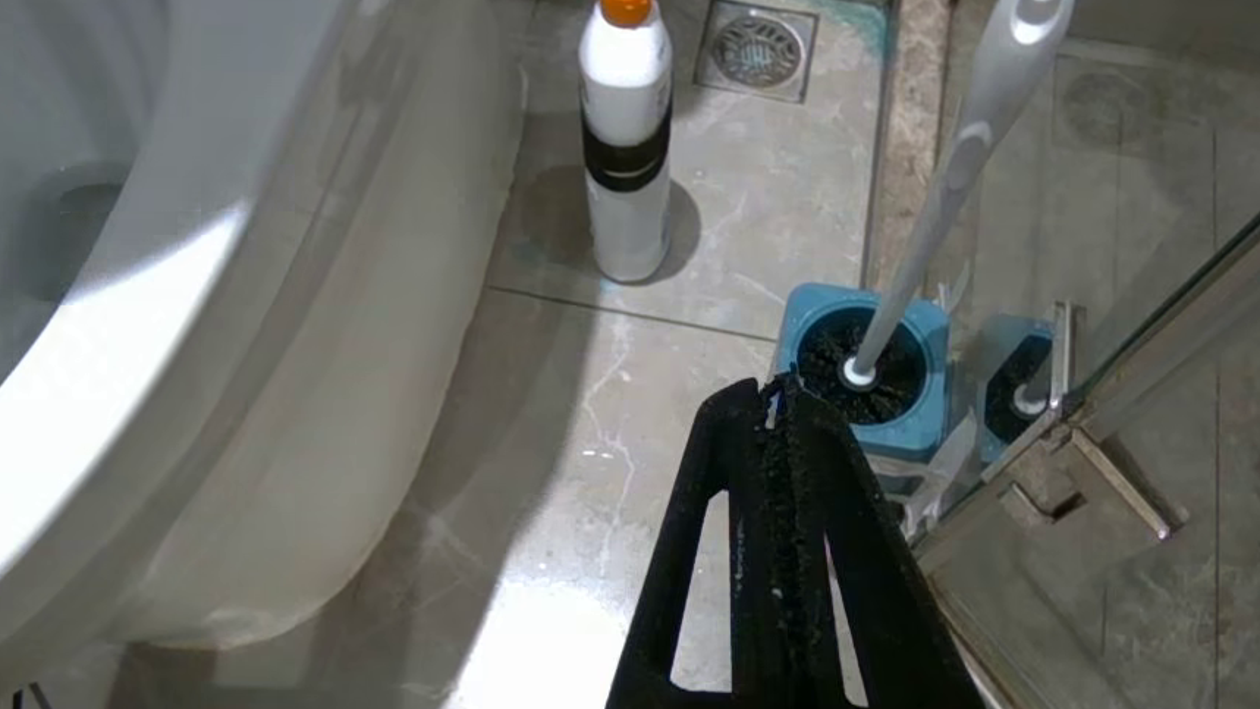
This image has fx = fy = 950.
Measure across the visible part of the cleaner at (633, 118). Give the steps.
Real size ≈ 5.6 cm
Edges: (583, 118), (669, 118)
Apparent size = 669 − 583 = 86 px
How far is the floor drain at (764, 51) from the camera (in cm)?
86.0
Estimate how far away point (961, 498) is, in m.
0.52
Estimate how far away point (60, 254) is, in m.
0.54
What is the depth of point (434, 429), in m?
0.72
